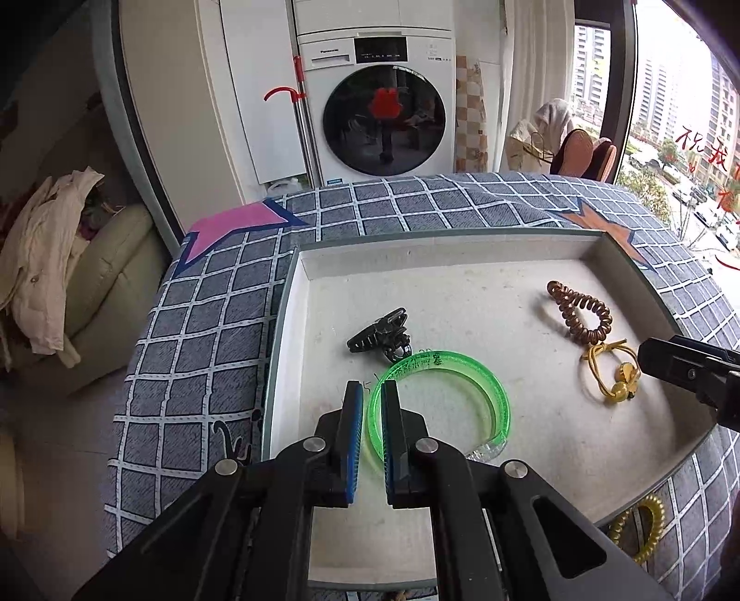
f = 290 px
<question>Say the depth of the spot at pixel [489, 216].</question>
<answer>approximately 27.7 cm</answer>
<question>What's the camera's distance to the spot at pixel [576, 242]?</question>
<answer>approximately 21.1 cm</answer>
<question>camera to the spot at pixel [588, 306] distance pls</question>
<answer>approximately 16.9 cm</answer>
<question>What is the range offset of the spot at pixel [348, 170] behind the spot at pixel [550, 131]?</question>
<answer>approximately 42.2 cm</answer>
<question>Let me know the depth of the spot at pixel [554, 225].</question>
<answer>approximately 25.5 cm</answer>
<question>Please report the distance between the lens and the spot at pixel [565, 348].</question>
<answer>approximately 16.4 cm</answer>
<question>Kindly provide the distance between the spot at pixel [576, 242] and the spot at pixel [550, 131].</question>
<answer>approximately 79.6 cm</answer>
